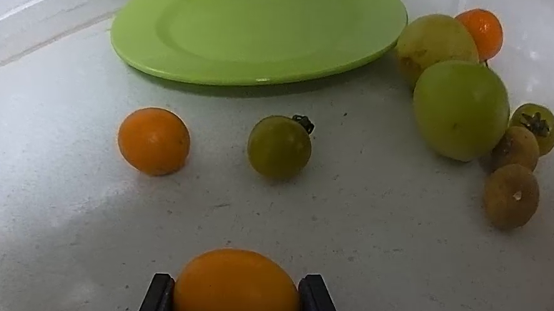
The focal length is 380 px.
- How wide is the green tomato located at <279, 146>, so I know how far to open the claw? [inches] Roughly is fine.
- approximately 1 in
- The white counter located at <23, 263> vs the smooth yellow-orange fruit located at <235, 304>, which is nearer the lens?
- the smooth yellow-orange fruit
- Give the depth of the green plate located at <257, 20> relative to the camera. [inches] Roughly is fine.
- approximately 11 in
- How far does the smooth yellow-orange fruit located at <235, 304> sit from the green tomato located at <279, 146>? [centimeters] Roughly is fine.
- approximately 8 cm
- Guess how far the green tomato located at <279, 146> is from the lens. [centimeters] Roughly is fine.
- approximately 16 cm
